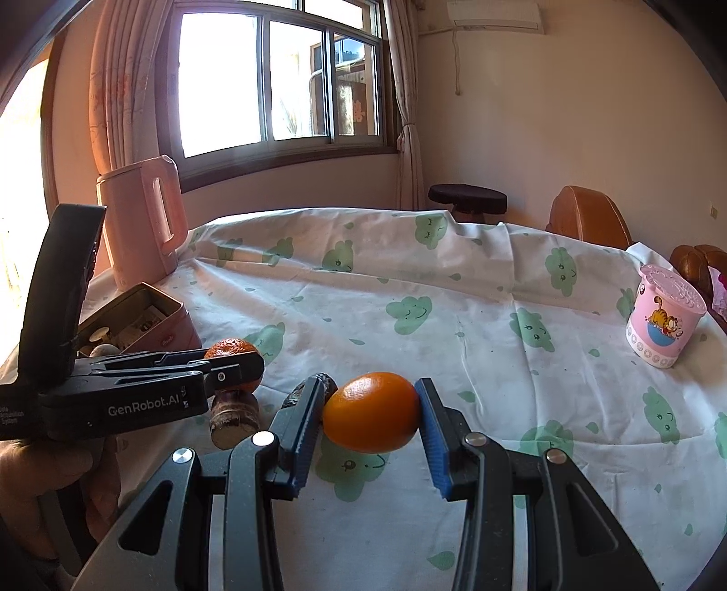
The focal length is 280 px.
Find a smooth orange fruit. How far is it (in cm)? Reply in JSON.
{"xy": [372, 415], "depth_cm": 9.5}
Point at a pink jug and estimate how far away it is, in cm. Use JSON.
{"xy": [145, 226], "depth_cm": 33.9}
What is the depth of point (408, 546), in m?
0.104
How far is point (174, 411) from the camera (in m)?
0.089
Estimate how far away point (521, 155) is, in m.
1.721
